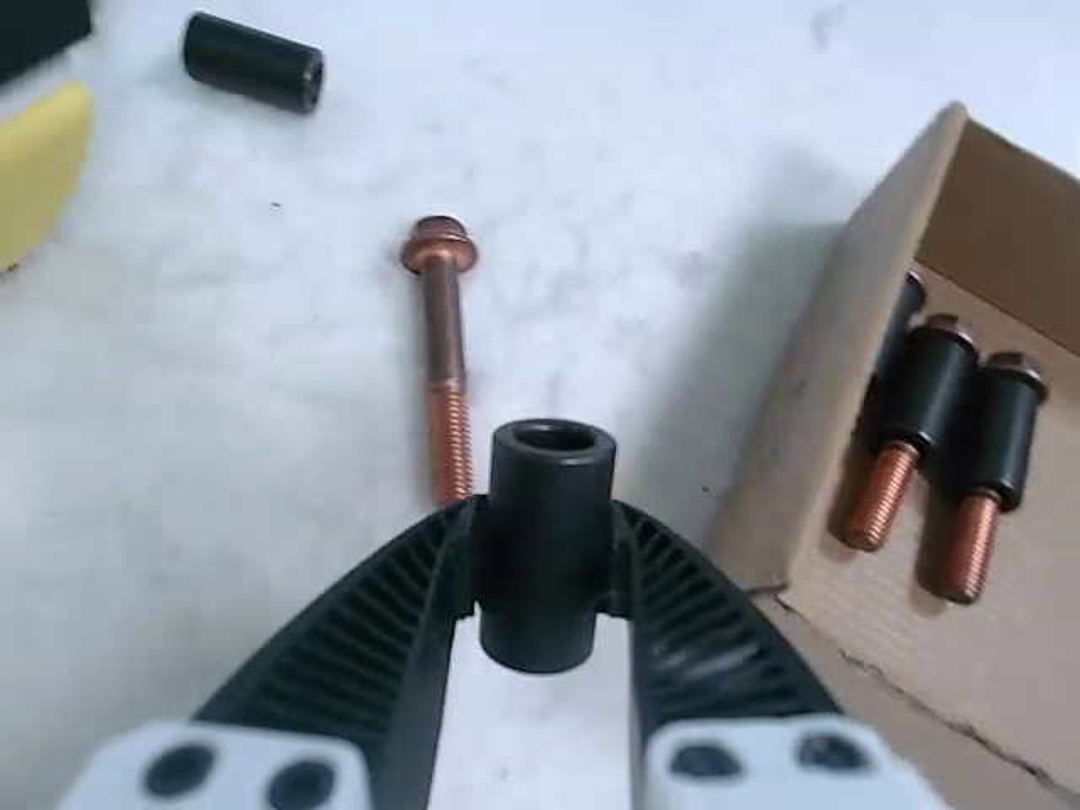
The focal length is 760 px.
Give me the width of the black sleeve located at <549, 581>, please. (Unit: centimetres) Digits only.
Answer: 2.2
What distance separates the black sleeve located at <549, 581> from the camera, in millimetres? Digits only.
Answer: 119
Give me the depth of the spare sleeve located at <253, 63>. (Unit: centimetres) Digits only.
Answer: 20.1
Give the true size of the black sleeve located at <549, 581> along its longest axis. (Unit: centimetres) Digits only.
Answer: 4.2
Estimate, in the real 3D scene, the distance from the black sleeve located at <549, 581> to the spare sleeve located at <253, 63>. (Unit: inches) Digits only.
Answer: 6.4
